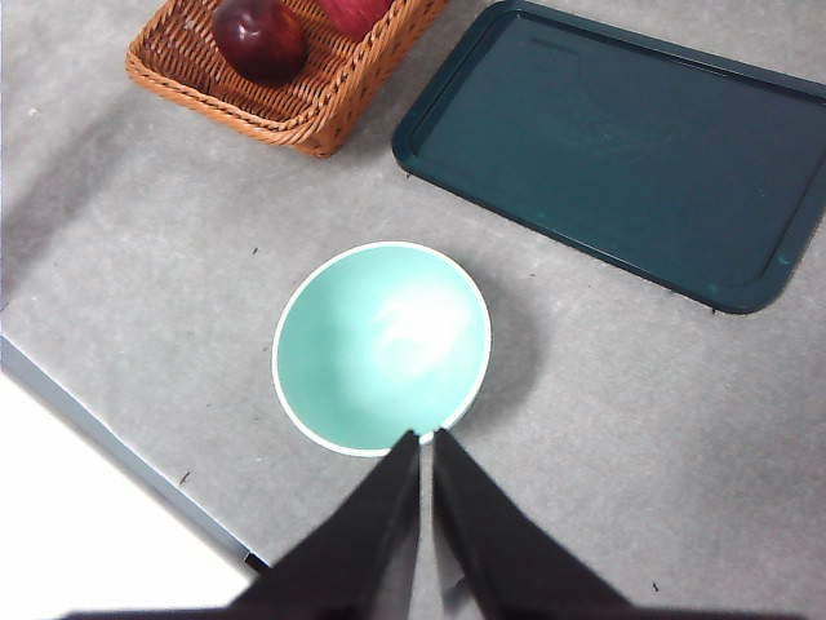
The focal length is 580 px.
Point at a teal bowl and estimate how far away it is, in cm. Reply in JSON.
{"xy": [382, 342], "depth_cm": 36.9}
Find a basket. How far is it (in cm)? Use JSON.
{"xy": [311, 115], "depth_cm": 37.2}
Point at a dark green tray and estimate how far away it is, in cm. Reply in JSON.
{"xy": [664, 158], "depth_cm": 36.9}
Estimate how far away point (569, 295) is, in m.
0.353
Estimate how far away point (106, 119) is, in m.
0.510
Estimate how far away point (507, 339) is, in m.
0.352
